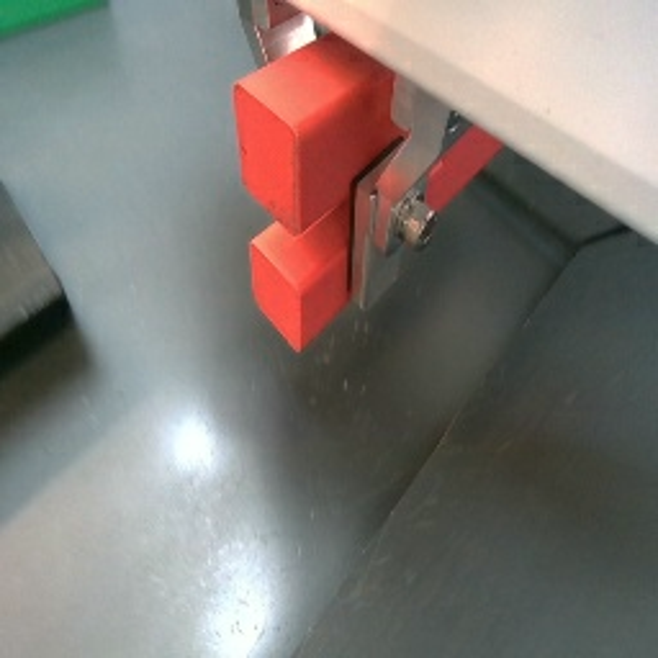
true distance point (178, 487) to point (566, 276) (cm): 19.1
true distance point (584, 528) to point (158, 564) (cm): 13.3
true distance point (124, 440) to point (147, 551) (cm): 3.4
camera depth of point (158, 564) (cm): 13.8
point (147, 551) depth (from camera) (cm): 14.0
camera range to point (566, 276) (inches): 7.7
